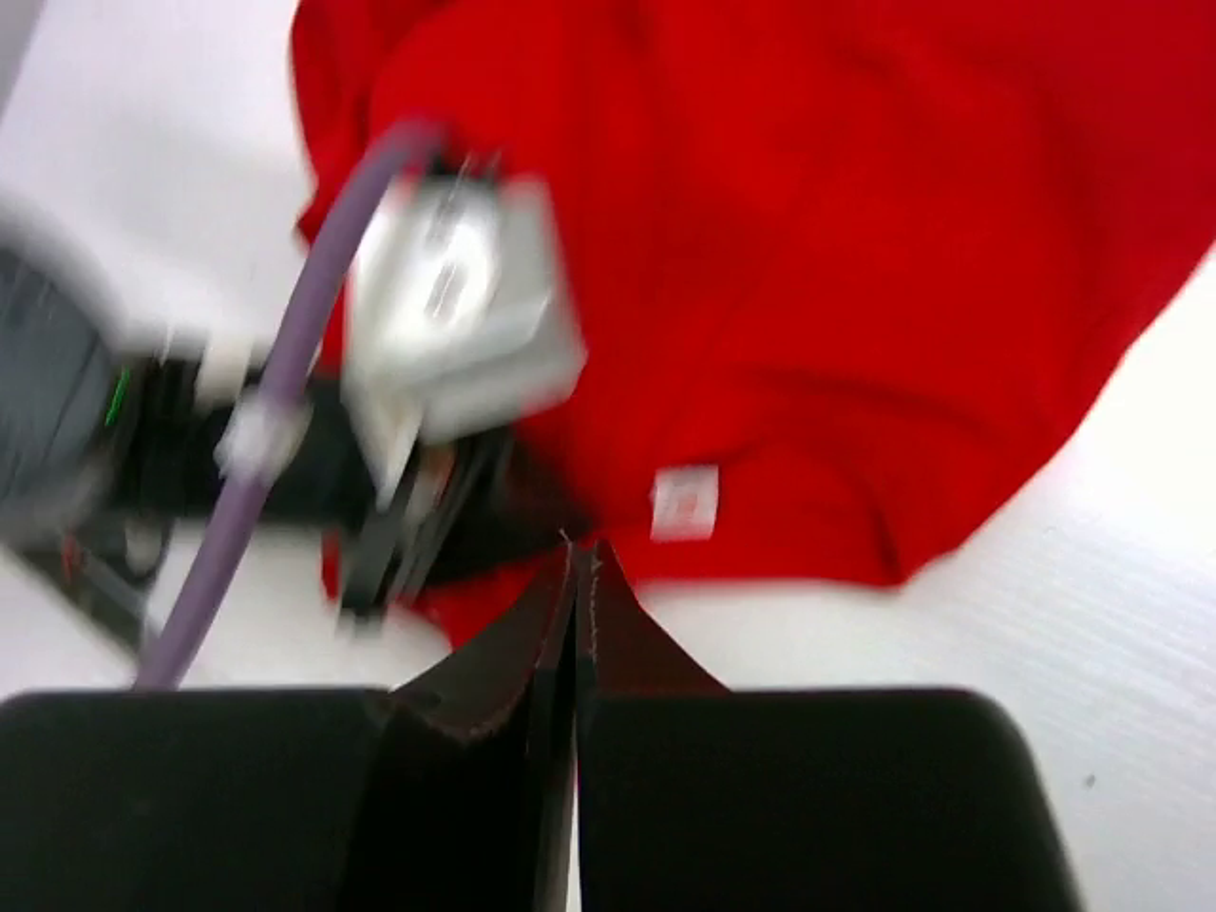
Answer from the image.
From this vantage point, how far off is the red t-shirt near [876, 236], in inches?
Approximately 11.2 inches.
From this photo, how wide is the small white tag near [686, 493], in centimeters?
Approximately 2.5 centimeters.
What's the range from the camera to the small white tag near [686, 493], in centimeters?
Approximately 30.0 centimeters.
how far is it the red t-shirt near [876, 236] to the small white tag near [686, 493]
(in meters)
Approximately 0.122 meters.
